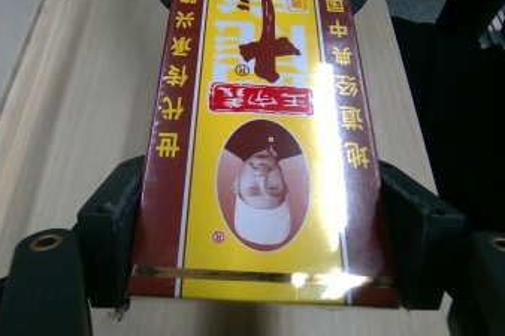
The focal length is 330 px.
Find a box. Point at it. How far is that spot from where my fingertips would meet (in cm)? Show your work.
Where the fingertips would meet: at (251, 178), depth ≈ 11.4 cm
Box: at (262, 223), depth ≈ 7.3 cm
Ahead = object depth - fingertip depth = 7.3 - 11.4 = -4.1 cm
Right of the fingertips ≈ -0.1 cm
Down from the fingertips ≈ 0.7 cm
Total distance = sqrt(ahead^2 + right^2 + down^2) = sqrt((-4.1)^2 + (-0.1)^2 + 0.7^2) = 4.2 cm
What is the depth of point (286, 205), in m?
0.074
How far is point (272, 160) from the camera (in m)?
0.078
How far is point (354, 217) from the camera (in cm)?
7.3
